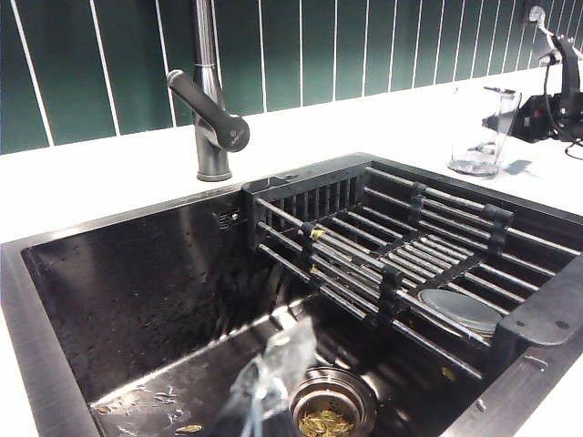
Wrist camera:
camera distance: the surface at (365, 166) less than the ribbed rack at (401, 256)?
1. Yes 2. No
2. No
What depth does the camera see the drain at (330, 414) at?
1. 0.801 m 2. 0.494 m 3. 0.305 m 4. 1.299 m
2. 0.494 m
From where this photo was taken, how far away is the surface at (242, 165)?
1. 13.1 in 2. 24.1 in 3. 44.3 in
2. 24.1 in
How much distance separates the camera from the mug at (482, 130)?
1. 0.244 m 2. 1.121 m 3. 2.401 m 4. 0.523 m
4. 0.523 m
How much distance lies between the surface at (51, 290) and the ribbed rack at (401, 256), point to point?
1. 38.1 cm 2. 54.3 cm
1. 38.1 cm
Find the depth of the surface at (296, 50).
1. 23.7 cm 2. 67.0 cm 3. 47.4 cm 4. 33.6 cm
2. 67.0 cm
